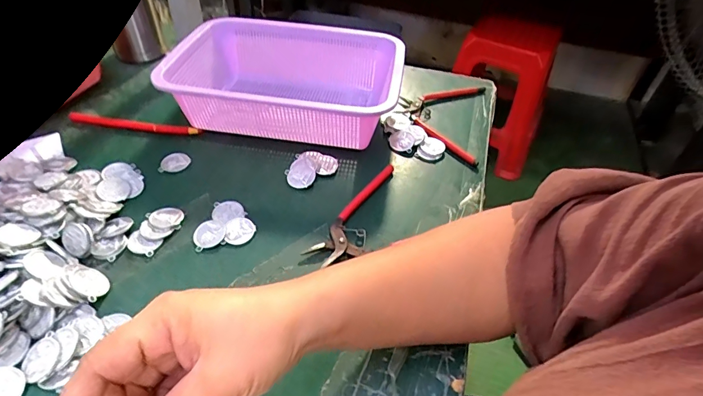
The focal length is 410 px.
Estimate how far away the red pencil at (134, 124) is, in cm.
48.5
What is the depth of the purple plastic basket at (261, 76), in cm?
50.4
